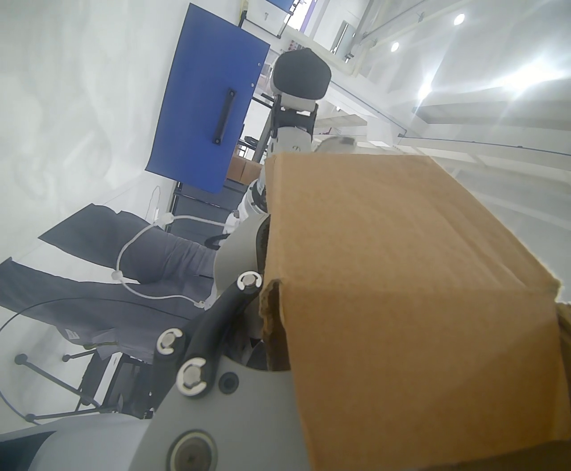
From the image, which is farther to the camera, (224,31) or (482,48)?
(482,48)

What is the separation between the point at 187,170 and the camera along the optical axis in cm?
55.6

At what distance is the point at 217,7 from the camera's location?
280.1cm

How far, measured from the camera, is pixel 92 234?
662mm

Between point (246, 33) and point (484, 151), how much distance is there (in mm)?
5398

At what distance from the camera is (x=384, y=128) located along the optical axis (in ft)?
18.264

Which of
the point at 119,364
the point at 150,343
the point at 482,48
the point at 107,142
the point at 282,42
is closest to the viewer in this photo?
the point at 107,142

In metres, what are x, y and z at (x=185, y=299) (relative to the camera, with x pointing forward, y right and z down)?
(0.705, -0.306, 0.215)

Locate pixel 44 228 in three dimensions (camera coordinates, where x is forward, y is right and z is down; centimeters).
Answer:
(21.0, -24.7, -0.8)

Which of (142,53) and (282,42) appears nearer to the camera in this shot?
(142,53)

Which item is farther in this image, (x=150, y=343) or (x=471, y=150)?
(x=471, y=150)

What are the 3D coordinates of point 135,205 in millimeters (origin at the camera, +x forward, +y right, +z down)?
(2422, -1641, -343)

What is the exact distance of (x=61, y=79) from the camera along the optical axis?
0.165m

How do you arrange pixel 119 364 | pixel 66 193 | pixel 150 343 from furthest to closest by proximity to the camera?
1. pixel 119 364
2. pixel 150 343
3. pixel 66 193

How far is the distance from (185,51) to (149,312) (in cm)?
69.6

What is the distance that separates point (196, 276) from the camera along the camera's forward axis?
0.801m

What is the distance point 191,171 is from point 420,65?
20.484 ft

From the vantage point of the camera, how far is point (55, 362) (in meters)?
1.428

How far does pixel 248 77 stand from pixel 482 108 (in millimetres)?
5555

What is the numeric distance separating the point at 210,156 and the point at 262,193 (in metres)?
0.370

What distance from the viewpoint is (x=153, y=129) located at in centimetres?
44.6

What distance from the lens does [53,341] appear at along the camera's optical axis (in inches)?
55.80

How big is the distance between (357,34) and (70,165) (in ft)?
23.506
